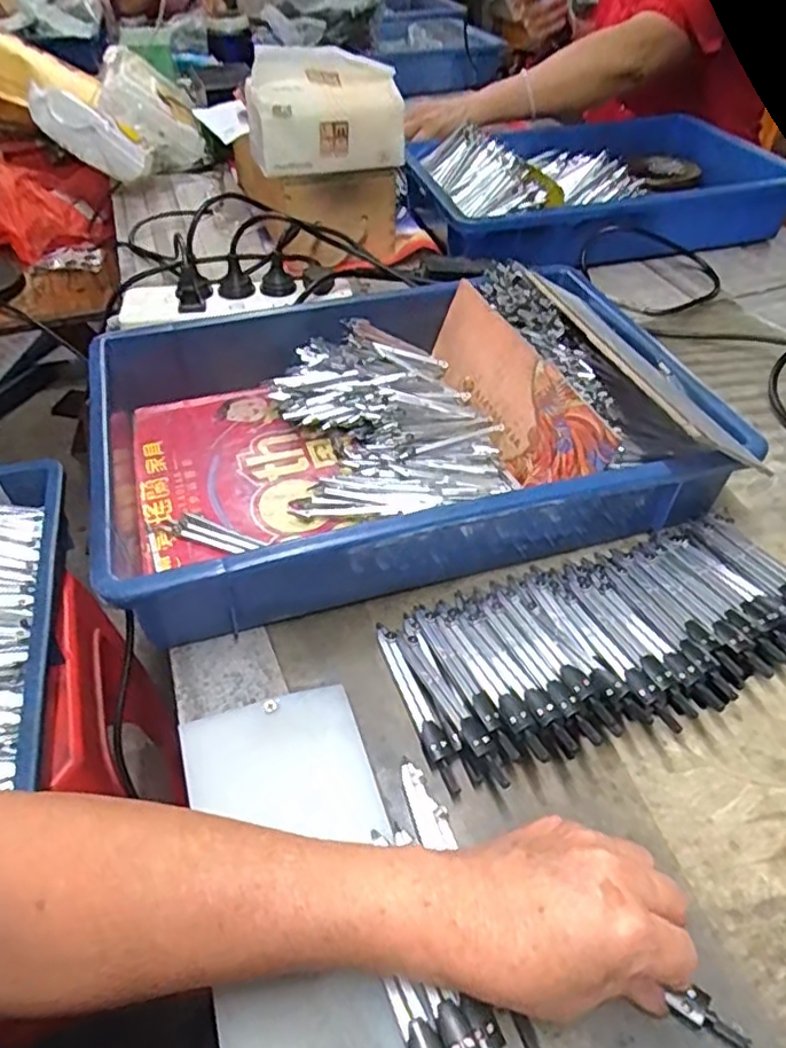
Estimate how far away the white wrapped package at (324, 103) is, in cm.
71.2
